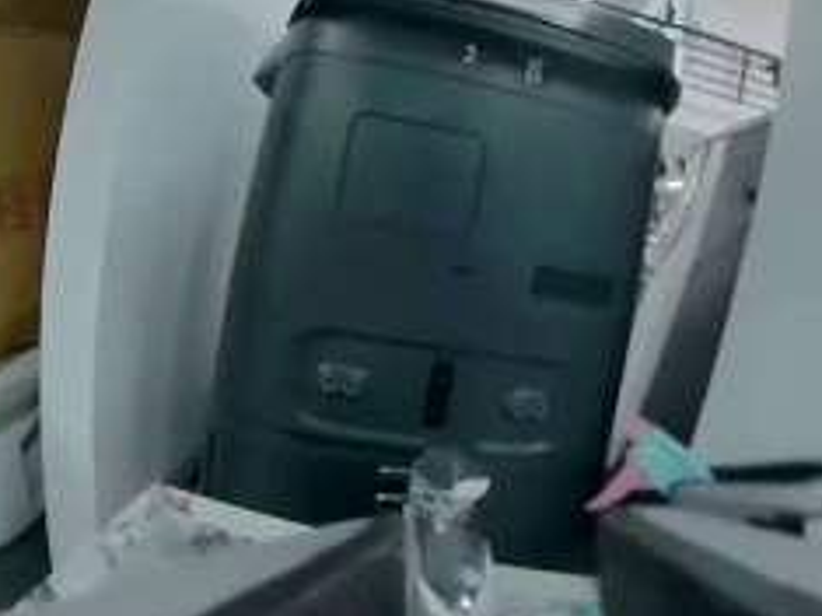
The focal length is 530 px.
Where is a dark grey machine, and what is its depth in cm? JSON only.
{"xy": [442, 246], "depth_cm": 60.2}
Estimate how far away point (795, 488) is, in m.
0.233
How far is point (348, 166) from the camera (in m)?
0.580
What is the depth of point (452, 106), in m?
0.589
